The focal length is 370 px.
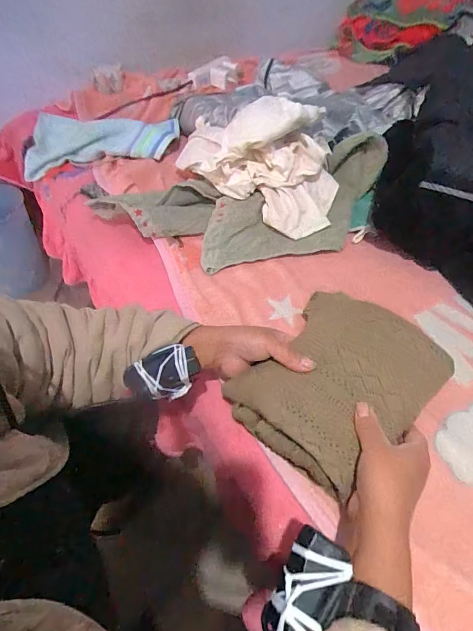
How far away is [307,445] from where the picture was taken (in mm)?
352

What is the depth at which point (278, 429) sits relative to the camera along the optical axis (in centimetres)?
36.8

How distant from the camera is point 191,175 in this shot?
792 millimetres

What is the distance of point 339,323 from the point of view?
464 millimetres

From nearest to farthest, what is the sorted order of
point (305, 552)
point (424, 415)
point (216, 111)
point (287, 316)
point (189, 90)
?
point (305, 552)
point (424, 415)
point (287, 316)
point (216, 111)
point (189, 90)

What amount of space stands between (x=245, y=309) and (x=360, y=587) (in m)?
0.362

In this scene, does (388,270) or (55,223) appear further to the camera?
(55,223)

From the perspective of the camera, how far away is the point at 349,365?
39.9cm

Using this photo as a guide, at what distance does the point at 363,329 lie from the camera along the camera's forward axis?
44.7cm

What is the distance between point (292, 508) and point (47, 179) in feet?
2.804

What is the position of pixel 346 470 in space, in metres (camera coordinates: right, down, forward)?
(0.099, 0.141, 0.338)

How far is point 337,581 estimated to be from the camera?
0.839 ft

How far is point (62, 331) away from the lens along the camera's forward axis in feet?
1.201

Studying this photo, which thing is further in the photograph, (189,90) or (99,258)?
(189,90)

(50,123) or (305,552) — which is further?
(50,123)

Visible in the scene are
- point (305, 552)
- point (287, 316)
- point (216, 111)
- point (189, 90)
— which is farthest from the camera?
point (189, 90)

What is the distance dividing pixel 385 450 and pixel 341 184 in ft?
1.832

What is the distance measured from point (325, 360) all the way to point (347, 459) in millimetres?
106

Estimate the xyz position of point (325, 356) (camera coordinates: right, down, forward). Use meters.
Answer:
(0.098, 0.046, 0.411)

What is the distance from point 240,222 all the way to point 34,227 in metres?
0.763

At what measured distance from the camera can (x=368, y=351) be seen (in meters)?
0.414

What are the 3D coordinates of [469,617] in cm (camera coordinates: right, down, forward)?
(19.6, 25.4, 31.4)

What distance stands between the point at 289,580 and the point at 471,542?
0.204m
